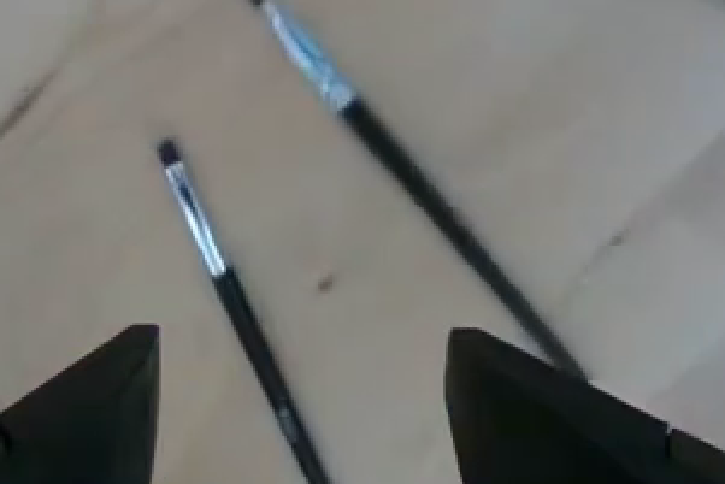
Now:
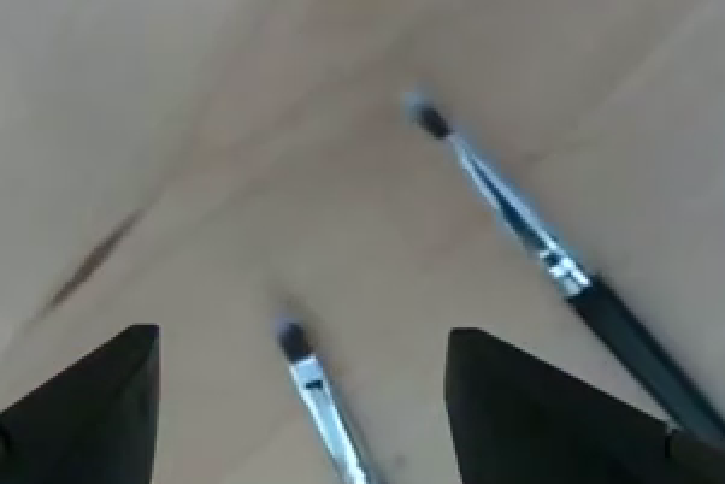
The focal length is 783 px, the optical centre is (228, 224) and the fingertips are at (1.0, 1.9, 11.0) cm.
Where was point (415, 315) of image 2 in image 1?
[248, 133]
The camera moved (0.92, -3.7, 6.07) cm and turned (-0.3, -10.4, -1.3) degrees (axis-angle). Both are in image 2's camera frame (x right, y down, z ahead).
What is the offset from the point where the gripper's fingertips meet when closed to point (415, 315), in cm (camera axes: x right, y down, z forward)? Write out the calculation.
Match in image 1: (248, 133)
Lens distortion: small
With the camera's turn undone = (248, 133) rotated by (0.3, 10.4, 1.3) degrees = (395, 129)
Parallax in y = 129 − 315 = -186 px
Pixels from centre = 129 − 224 = -95 px
Depth = (focal length × move down − pixels from centre × move ahead) / parallax = (783 × (-3.7) − (-95) × 6.07) / (-186) = (-2897.1 − (-576.65)) / (-186) = -2320.45 / (-186) = 12.5 cm
Right of the camera = (x − centre x) × depth / focal length = (415 − 228) × 12.5 / 783 = 3.0 cm
Down from the camera = (y − centre y) × depth / focal length = (315 − 224) × 12.5 / 783 = 1.5 cm
Offset = (right, down, depth) − fingertips = (3.0, 1.5, 12.5) − (1.0, 1.9, 11.0) = (2.0, -0.4, 1.5) cm
Would the fingertips close on that exact spot? no
